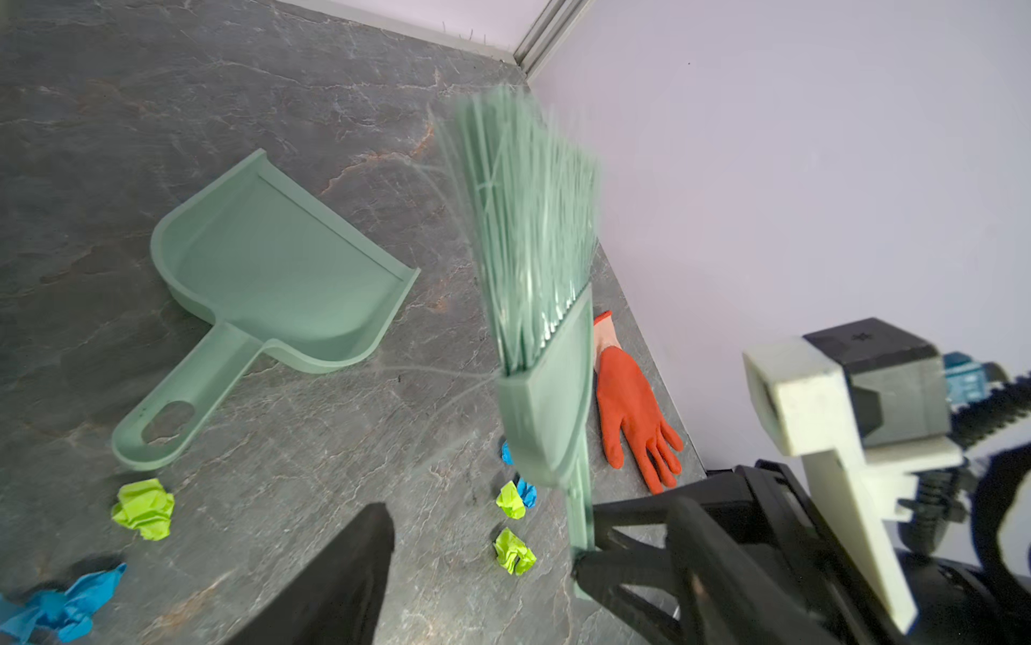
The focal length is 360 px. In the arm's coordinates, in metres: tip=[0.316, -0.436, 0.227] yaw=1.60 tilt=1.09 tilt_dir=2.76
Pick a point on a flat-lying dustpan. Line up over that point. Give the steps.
Flat-lying dustpan: at (280, 267)
Where the gripper would land: (323, 526)
Offset right in the picture ≈ -0.068 m
Offset up in the picture ≈ 0.158 m
Picture right, in the arm's axes = (cos(yaw), sin(yaw)) = (cos(1.60), sin(1.60)) = (-0.029, 1.000)
Picture up, in the arm's axes = (-sin(yaw), cos(yaw)) = (-1.000, -0.029)
Move = offset right × picture right + offset up × picture up = -0.068 × (-0.029, 1.000) + 0.158 × (-1.000, -0.029) = (-0.156, -0.073) m
Goal = tip + move = (0.316, -0.436) + (-0.156, -0.073) = (0.160, -0.509) m
Length of the move = √((-0.156)² + (-0.073)²) = 0.172 m
Already lined up (within 0.02 m)? 0.172 ≥ 0.02, so no
